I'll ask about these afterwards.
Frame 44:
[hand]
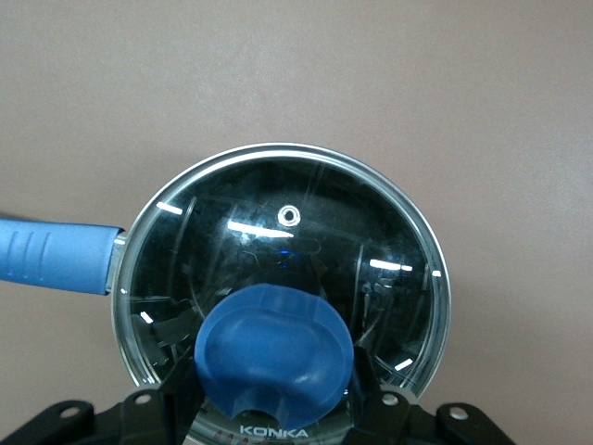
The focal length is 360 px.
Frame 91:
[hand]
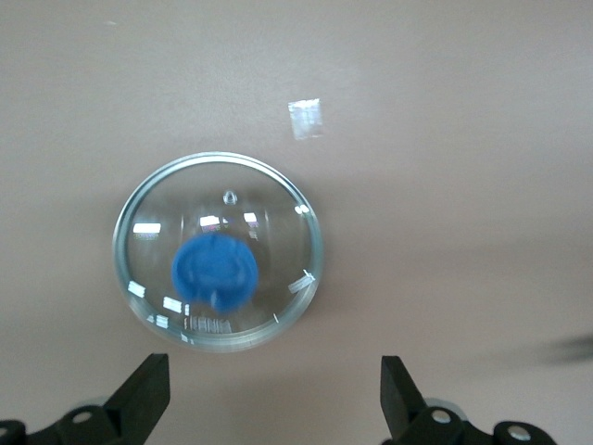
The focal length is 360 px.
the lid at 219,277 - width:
18 cm
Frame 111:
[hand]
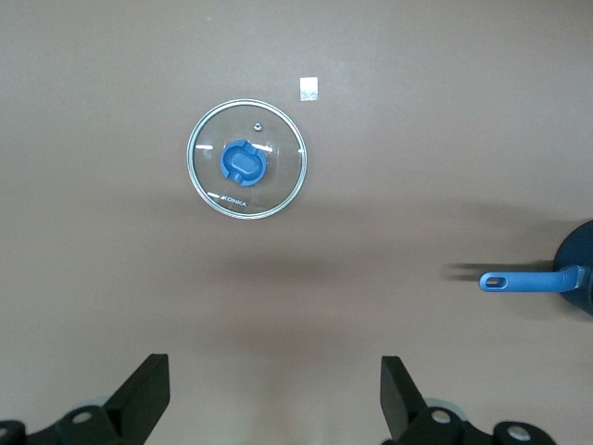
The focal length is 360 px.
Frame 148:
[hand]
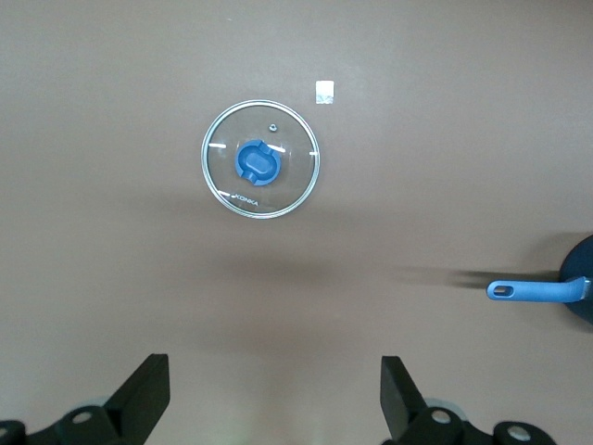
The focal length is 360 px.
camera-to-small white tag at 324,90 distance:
51 cm
